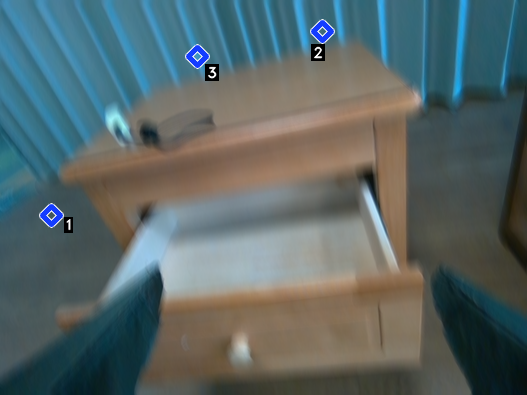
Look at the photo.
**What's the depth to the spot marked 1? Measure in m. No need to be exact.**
1.5 metres

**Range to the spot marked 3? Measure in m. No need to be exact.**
1.3 metres

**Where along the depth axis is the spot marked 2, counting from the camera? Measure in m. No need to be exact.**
1.2 metres

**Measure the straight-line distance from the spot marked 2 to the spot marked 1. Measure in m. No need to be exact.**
1.5 metres

